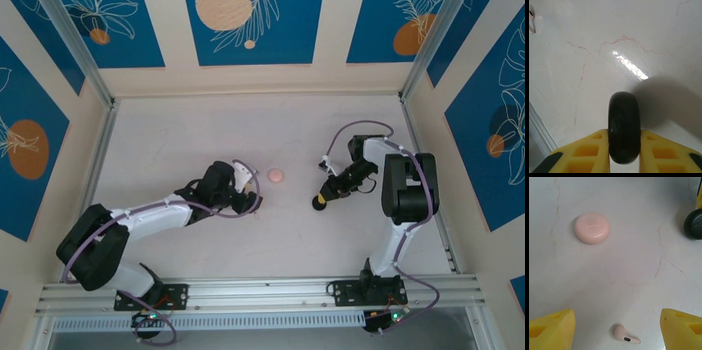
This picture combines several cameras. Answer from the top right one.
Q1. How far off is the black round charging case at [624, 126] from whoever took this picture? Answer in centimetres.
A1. 8.0 centimetres

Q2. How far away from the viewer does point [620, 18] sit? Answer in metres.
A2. 0.106 metres

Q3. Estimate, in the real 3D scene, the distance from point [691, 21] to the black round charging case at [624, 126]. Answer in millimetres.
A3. 69 millimetres

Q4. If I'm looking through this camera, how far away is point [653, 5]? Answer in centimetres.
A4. 8.7 centimetres

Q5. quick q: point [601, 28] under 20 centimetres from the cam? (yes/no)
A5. Yes

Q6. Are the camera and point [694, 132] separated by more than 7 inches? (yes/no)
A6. No

